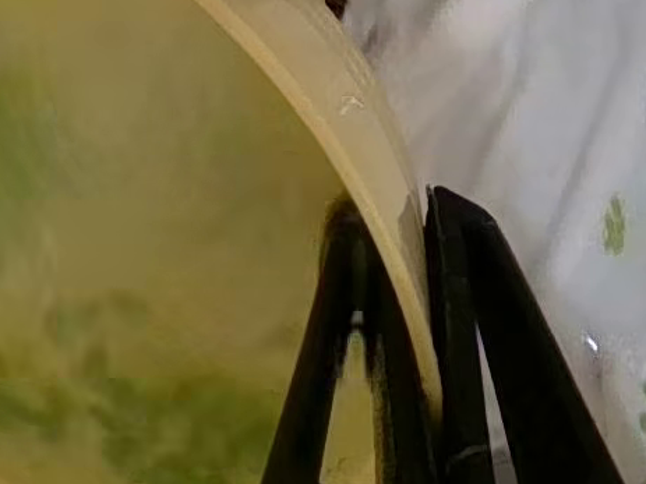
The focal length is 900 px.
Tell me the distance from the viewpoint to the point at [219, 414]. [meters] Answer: It's 0.172 m away.
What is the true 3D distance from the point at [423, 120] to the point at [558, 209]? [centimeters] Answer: About 6.4 cm apart.
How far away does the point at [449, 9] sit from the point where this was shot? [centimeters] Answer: The point at [449, 9] sits about 33.0 cm away.
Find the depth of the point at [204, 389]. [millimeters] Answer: 172 mm or so.
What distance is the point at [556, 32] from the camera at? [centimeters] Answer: The point at [556, 32] sits about 32.4 cm away.
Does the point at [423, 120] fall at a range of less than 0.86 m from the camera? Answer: Yes.
